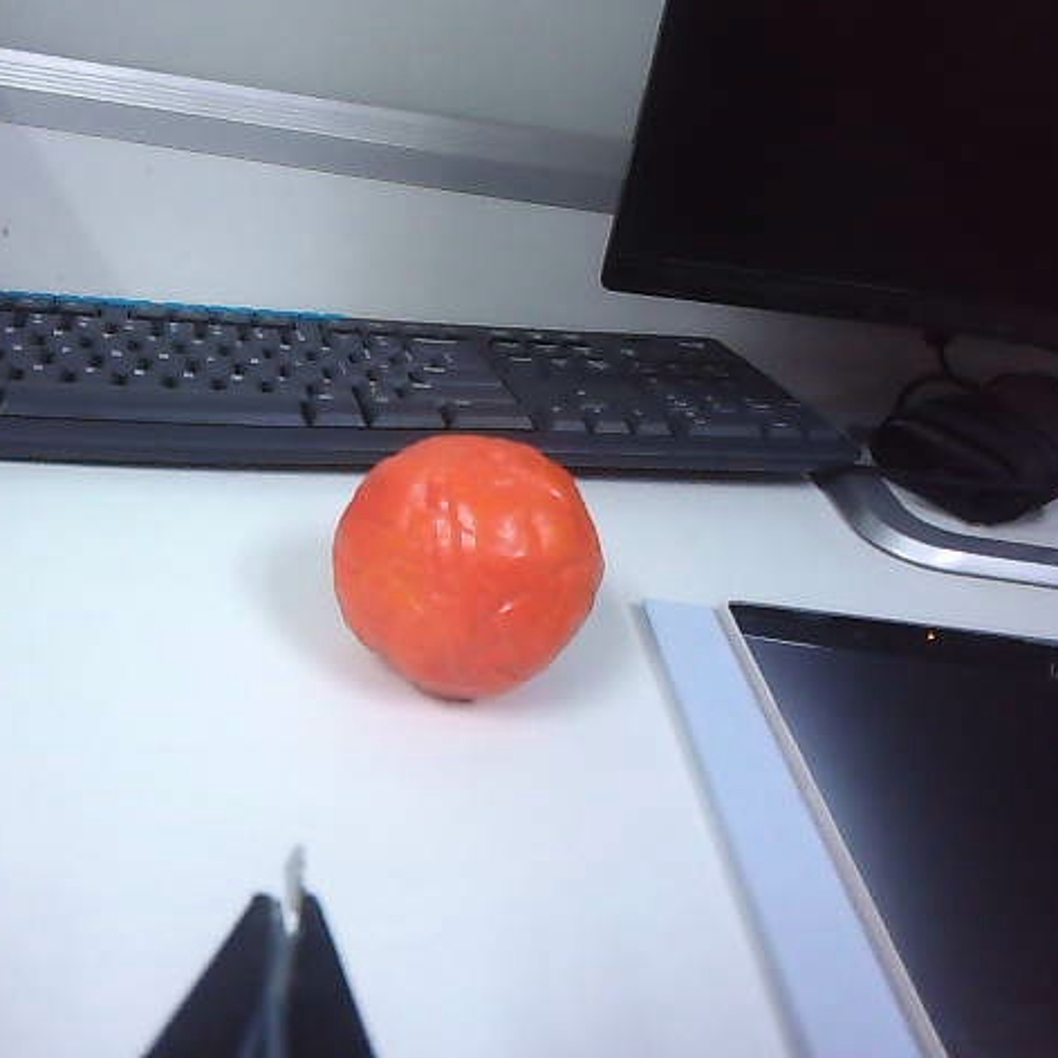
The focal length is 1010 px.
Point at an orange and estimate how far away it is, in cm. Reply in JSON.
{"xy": [467, 541], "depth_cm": 25.8}
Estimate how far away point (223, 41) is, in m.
0.538
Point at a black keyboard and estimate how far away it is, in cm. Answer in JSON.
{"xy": [23, 375], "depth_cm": 39.1}
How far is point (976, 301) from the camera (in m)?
0.411
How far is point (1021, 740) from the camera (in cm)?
31.0
